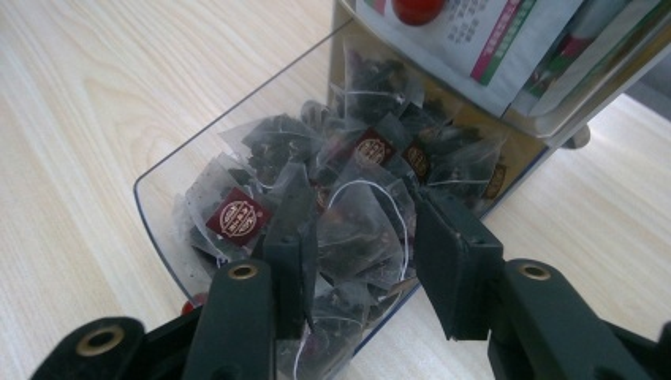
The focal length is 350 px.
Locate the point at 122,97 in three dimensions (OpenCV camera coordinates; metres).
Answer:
(-0.161, -0.070, 0.259)

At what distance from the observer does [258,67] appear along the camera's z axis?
28.5cm

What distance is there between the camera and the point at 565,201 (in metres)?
0.241

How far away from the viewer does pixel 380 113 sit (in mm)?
180

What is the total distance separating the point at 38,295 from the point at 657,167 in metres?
0.423

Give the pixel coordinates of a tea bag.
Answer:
(348, 225)

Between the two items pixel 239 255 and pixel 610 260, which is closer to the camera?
pixel 239 255

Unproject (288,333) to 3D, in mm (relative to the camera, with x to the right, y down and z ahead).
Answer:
(-10, 32, 75)

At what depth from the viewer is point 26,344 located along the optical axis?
0.174m

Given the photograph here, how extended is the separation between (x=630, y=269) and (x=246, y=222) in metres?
0.241

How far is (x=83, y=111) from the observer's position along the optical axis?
0.250 meters

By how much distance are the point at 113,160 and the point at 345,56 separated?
0.170 meters

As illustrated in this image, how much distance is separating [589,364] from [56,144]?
11.75 inches

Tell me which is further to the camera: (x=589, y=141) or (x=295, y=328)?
(x=589, y=141)

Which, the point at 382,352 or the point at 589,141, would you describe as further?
the point at 589,141

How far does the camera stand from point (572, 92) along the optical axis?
11.6cm

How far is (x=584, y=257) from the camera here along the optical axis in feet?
0.723

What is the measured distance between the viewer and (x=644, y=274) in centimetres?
21.7
